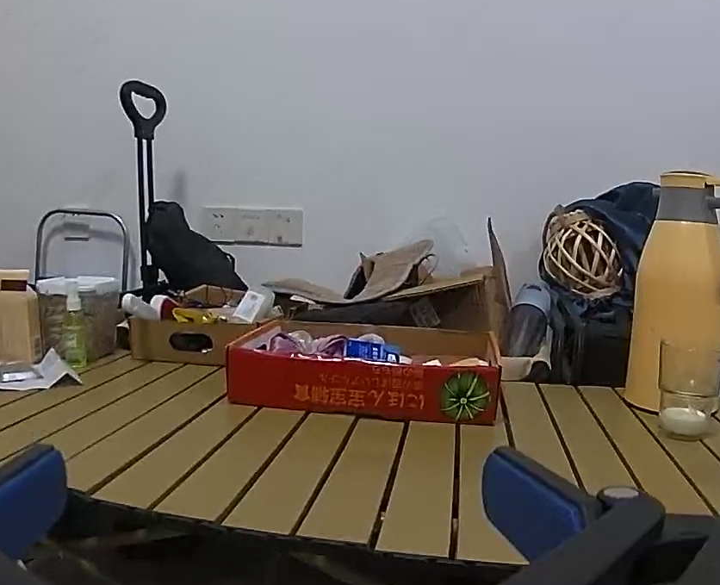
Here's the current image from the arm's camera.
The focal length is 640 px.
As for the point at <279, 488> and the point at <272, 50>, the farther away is the point at <272, 50>.
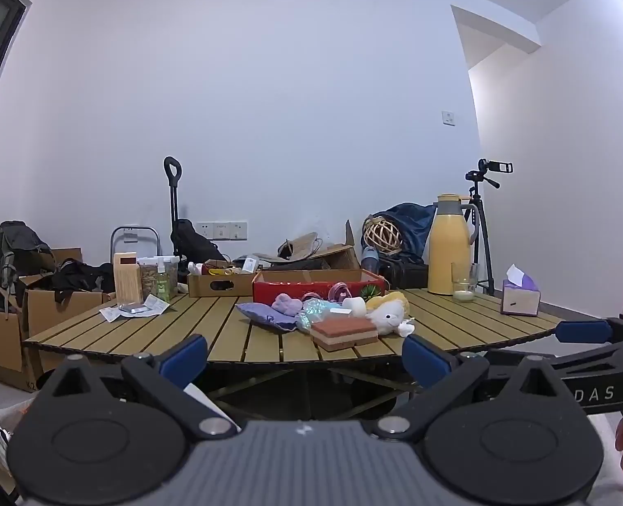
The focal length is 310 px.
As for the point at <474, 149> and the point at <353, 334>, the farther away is the point at <474, 149>.
